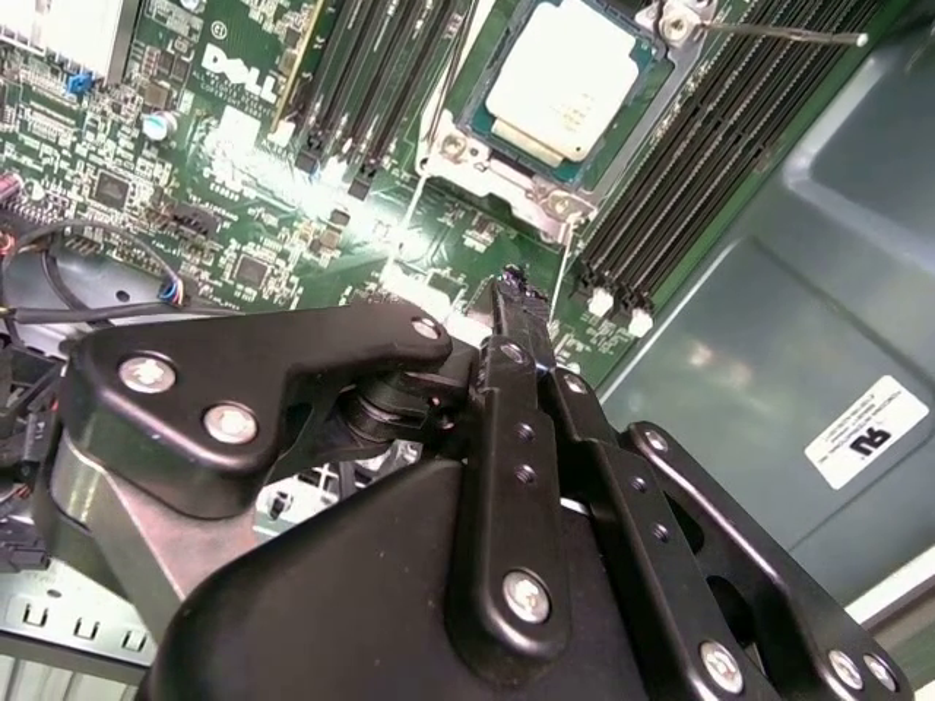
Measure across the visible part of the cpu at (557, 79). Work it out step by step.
Real size ≈ 4.3 cm
Edges: (510, 51), (616, 113)
Apparent size = √((616 − 510)² + (113 − 51)²) = 123 px
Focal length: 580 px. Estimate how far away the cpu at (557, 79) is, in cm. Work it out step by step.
Distance from the camera = focal length × real size / apparent size = 580 × 4.3 / 123 = 20.3 cm
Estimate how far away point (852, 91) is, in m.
0.207
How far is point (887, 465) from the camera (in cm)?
14.1
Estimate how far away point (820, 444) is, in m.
0.160
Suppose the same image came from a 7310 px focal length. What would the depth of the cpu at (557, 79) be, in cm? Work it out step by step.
Distance from the camera = focal length × real size / apparent size = 7310 × 4.3 / 123 = 255.6 cm
